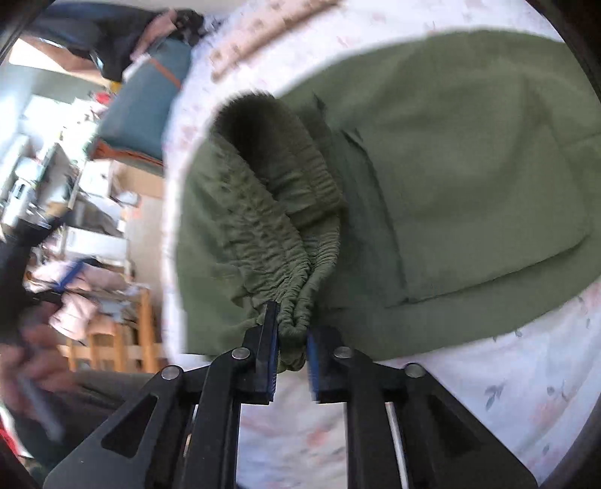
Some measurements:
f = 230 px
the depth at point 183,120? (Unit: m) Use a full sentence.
From the lens, point 183,120 is about 0.434 m away.

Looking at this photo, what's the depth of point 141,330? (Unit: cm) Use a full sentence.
Point 141,330 sits 121.9 cm from the camera.

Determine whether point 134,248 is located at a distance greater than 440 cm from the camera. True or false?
False.

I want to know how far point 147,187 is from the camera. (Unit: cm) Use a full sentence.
From the viewpoint of this photo, point 147,187 is 78.8 cm away.

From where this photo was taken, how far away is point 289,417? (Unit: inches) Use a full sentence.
Seen from the camera, point 289,417 lies at a depth of 6.9 in.

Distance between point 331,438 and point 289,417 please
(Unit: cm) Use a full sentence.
Point 289,417 lies at a distance from point 331,438 of about 4.6 cm.

